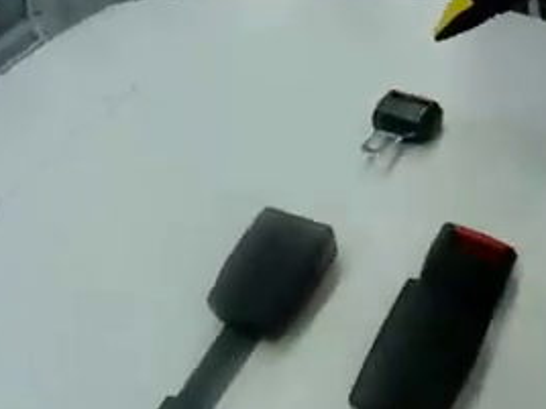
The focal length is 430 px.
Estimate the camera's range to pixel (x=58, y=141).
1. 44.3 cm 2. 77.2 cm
1
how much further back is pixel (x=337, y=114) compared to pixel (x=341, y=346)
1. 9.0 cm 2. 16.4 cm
2
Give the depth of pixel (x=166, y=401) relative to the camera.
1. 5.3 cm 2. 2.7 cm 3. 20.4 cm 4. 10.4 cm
3
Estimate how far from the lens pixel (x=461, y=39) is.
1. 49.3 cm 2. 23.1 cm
1
